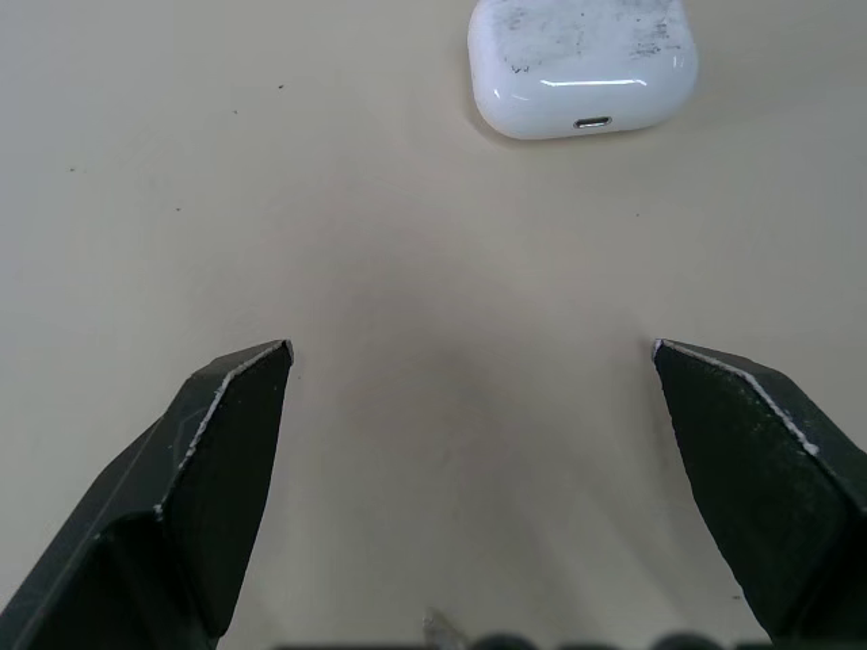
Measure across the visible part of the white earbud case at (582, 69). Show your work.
Physical size ≈ 4.7 cm
Opposite edges: (472, 69), (696, 69)
Size in pixels = 696 − 472 = 224 px
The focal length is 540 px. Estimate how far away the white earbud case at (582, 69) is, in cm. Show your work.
Distance = focal length × physical size / size in pixels = 540 × 4.7 / 224 = 11.3 cm
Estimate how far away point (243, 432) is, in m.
0.075
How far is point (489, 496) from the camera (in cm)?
9.7
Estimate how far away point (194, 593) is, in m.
0.062
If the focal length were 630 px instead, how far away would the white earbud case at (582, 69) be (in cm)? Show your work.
Distance = focal length × physical size / size in pixels = 630 × 4.7 / 224 = 13.2 cm
